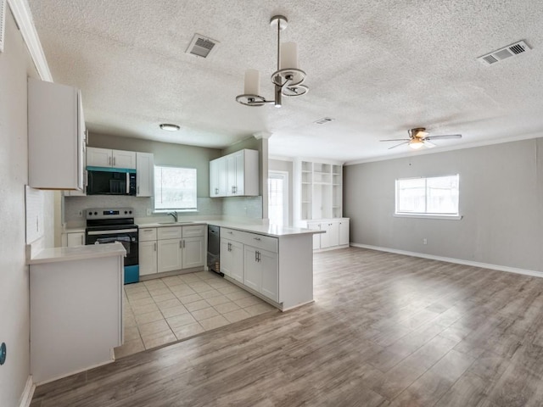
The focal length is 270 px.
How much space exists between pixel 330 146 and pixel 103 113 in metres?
4.22

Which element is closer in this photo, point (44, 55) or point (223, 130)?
point (44, 55)

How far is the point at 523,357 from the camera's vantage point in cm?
228

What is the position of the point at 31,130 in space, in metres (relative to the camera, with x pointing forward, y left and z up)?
(1.91, 1.73, 0.53)

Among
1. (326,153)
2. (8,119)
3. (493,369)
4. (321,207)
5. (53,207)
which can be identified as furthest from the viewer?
(321,207)

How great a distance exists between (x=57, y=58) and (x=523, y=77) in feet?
14.0

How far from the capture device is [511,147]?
4.98m

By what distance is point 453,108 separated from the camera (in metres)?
3.41

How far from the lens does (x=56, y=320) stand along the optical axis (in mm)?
2002

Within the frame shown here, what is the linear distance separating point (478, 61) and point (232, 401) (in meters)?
3.28

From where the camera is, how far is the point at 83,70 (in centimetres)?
246

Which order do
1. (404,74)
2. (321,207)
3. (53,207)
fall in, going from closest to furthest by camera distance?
(404,74) → (53,207) → (321,207)

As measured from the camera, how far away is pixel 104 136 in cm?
463

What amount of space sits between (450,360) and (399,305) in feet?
3.82

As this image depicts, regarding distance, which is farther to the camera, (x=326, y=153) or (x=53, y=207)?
(x=326, y=153)

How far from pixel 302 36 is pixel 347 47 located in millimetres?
392

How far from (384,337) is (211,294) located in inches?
89.6

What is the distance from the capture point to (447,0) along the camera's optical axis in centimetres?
159

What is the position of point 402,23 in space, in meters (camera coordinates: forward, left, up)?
(1.79, -0.88, 1.21)

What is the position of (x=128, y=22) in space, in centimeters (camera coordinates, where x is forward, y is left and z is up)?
(180, 97, 123)

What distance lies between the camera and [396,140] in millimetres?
4801

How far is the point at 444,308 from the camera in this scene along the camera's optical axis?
3303mm

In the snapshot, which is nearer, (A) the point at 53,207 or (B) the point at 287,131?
(A) the point at 53,207
